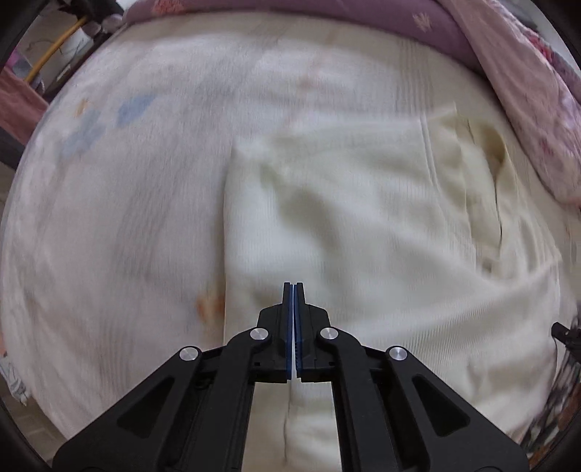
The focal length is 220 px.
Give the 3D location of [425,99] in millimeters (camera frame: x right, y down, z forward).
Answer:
(162, -163, 197)

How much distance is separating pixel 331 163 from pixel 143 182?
0.536ft

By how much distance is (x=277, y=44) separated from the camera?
0.681 feet

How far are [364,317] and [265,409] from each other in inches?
3.87

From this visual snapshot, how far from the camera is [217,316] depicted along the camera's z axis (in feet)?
0.47

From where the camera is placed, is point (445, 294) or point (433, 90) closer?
point (445, 294)

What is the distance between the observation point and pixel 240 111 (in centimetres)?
18.2

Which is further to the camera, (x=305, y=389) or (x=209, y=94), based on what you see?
(x=209, y=94)

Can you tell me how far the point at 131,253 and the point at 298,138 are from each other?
16.7 cm

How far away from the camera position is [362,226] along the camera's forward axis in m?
0.15

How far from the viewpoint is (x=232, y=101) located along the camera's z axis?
0.18 metres

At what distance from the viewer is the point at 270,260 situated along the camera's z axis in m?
0.14

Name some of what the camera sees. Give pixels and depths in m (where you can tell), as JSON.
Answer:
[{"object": "bed sheet", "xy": [127, 182], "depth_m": 0.164}, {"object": "pink quilt", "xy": [527, 91]}]

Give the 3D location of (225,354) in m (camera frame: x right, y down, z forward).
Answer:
(-0.022, 0.040, 0.064)

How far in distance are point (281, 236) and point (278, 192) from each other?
1.34 inches

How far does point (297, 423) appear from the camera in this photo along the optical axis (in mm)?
121

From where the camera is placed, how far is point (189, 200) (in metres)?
0.16

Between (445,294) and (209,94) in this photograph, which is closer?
(445,294)
